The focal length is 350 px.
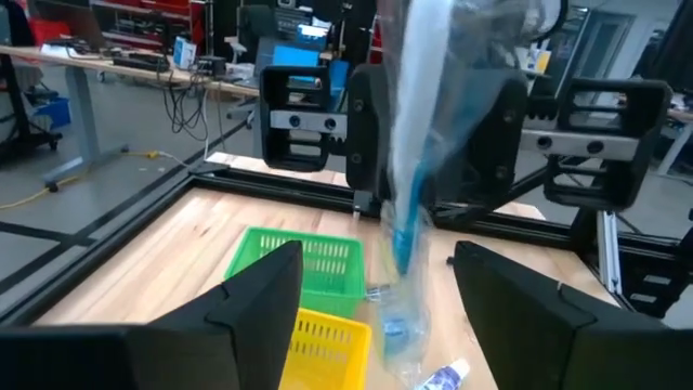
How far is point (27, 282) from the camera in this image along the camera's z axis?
146.1 cm

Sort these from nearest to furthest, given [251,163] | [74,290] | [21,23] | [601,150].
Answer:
[601,150] → [74,290] → [251,163] → [21,23]

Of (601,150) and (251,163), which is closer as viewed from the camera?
(601,150)

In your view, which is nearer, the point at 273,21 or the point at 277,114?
the point at 277,114

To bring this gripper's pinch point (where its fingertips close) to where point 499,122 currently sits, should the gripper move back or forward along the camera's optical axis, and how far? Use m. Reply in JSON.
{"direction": "forward", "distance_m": 0.038}

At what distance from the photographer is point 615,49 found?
3740 mm

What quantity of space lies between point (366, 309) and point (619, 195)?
328mm

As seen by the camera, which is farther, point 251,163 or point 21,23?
point 21,23

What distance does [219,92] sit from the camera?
1.808 m

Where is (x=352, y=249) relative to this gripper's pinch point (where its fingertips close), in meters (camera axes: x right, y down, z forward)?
(-0.006, 0.050, 0.361)

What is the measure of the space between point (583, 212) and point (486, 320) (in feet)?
2.146

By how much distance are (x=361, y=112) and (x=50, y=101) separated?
352.3 cm

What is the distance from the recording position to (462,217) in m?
0.649

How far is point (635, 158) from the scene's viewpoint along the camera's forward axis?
0.150 metres

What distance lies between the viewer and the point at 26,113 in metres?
2.393

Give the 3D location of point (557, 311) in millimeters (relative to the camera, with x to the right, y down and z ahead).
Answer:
(38, 20, 63)

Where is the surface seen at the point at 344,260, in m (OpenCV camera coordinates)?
(-0.006, 0.085, 0.477)

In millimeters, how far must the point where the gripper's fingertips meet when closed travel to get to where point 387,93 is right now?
76

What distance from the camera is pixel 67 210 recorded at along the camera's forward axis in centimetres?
195.4

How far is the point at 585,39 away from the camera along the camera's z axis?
376.5 cm

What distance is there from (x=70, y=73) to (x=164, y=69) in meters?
0.838

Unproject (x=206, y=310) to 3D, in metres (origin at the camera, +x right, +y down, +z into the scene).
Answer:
(-0.027, 0.021, 0.065)

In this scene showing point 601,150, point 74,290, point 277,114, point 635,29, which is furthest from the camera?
point 635,29

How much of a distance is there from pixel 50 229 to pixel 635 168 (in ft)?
7.717

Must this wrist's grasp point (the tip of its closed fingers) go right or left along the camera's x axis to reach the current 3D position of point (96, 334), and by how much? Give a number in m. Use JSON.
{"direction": "left", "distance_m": 0.036}

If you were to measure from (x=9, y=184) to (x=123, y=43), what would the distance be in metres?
1.127

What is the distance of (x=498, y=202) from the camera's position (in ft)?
0.520
